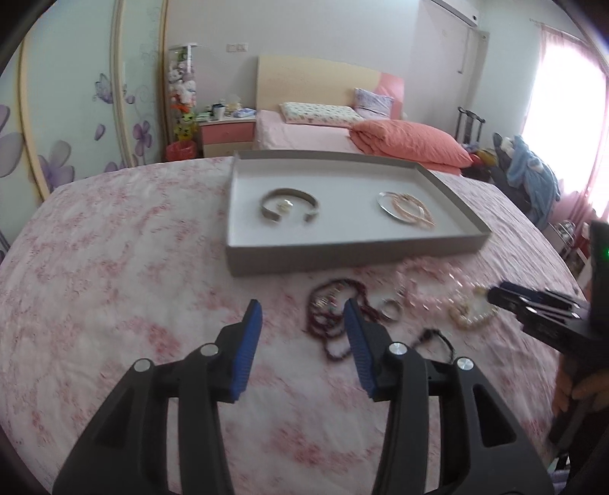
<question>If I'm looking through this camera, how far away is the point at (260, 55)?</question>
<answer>147.9 centimetres</answer>
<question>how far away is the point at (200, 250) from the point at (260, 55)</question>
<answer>210.6 centimetres</answer>
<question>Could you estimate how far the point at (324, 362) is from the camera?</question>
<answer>14.8 centimetres</answer>
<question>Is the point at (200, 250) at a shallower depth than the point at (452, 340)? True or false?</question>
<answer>false</answer>
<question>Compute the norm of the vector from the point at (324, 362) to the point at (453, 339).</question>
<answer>11.8 centimetres</answer>
